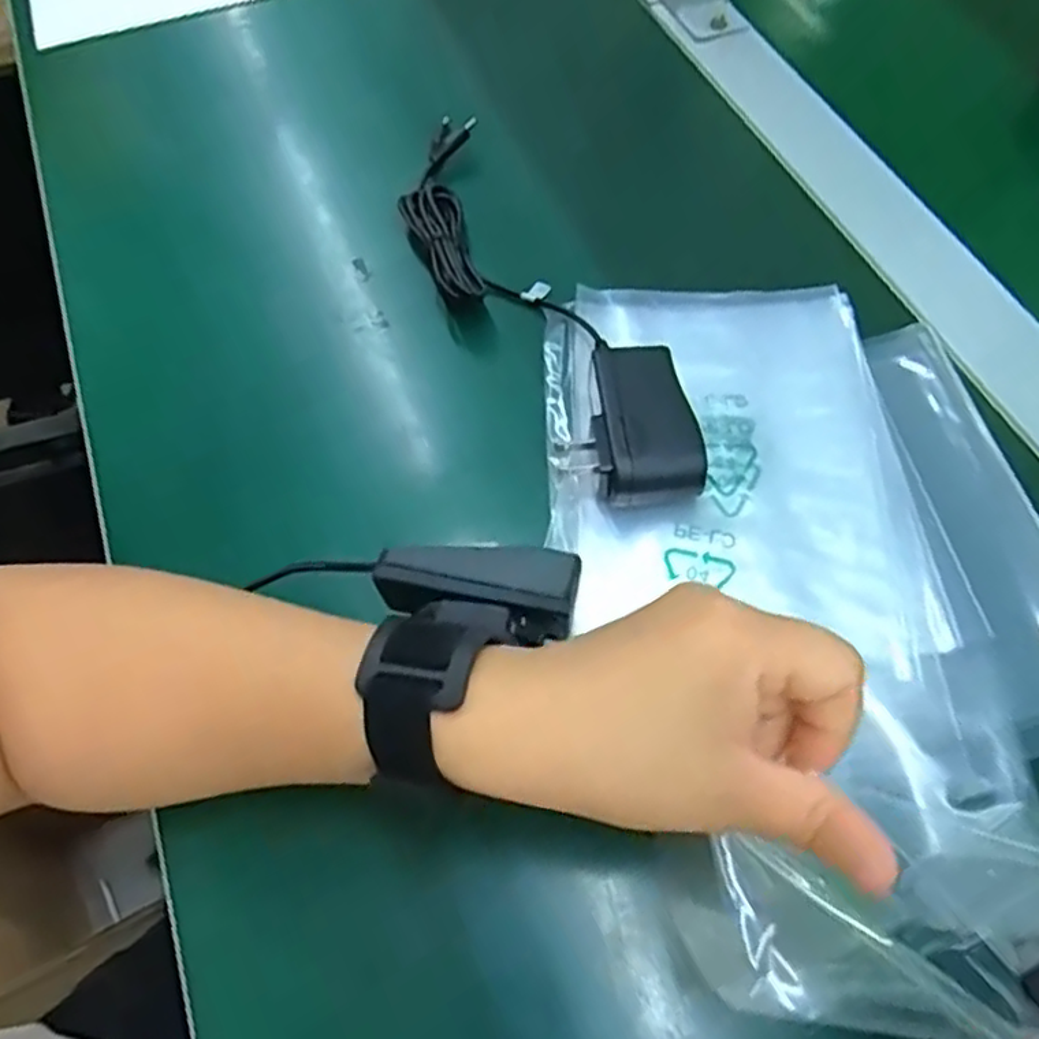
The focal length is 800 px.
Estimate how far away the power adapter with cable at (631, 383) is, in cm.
40.1
